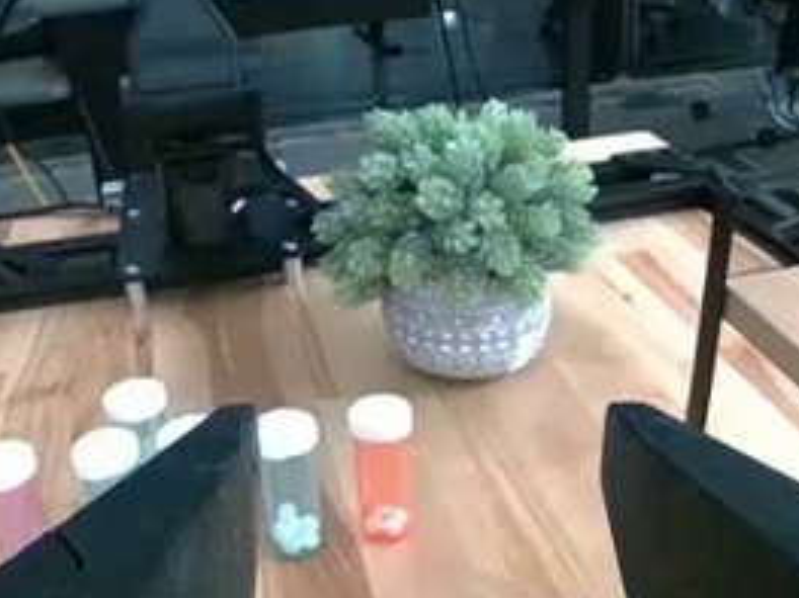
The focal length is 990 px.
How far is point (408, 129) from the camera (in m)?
0.52
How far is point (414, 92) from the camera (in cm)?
383.0
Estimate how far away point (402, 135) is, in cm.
51.7
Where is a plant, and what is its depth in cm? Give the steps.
Location: (460, 214)
Edges: (328, 211), (589, 198)
Size in the image = √((589 - 328)² + (211 - 198)²) = 261 px
Real size ≈ 13.5 cm
Depth = focal length · real size / size in the image = 990 · 13.5 / 261 = 51.2 cm
